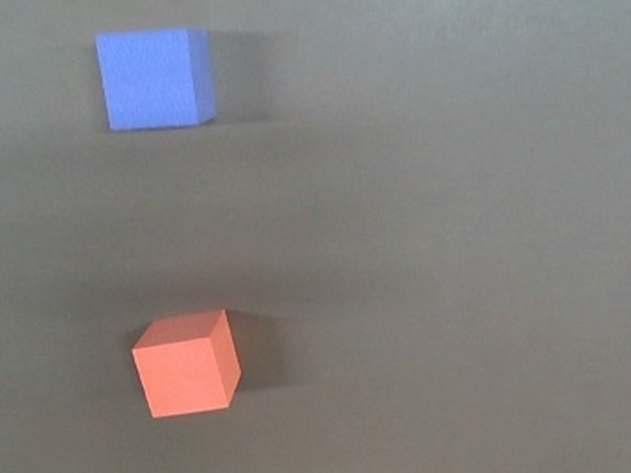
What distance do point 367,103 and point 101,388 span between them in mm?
330

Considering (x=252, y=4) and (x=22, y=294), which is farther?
(x=22, y=294)

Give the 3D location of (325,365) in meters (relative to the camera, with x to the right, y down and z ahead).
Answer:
(0.008, 0.110, 0.574)

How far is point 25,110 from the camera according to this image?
1.745 feet

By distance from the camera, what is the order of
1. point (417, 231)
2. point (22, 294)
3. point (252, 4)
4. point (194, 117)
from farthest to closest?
point (22, 294), point (417, 231), point (252, 4), point (194, 117)

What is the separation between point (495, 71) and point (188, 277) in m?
0.282

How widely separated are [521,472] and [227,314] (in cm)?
29.6

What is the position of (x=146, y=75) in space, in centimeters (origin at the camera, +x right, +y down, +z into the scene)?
(-10.9, -10.3, 45.8)

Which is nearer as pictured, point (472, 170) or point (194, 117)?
point (194, 117)

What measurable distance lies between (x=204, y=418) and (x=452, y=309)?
0.237 meters

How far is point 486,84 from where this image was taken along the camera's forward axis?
1.658 feet

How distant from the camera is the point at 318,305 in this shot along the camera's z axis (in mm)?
559

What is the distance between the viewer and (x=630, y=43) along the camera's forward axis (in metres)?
0.491

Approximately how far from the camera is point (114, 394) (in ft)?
1.946

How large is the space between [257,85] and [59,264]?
0.218 metres

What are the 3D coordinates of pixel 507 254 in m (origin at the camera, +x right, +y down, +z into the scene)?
(0.151, 0.014, 0.537)

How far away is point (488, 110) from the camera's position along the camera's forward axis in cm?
51.0

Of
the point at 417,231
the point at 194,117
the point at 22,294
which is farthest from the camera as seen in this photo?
the point at 22,294

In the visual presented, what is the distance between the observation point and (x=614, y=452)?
57.8 centimetres

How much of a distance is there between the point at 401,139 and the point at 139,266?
23.2cm

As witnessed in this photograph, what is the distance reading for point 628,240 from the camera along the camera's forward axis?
528 millimetres

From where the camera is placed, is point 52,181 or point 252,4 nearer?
point 252,4

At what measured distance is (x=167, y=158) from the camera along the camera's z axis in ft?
1.755
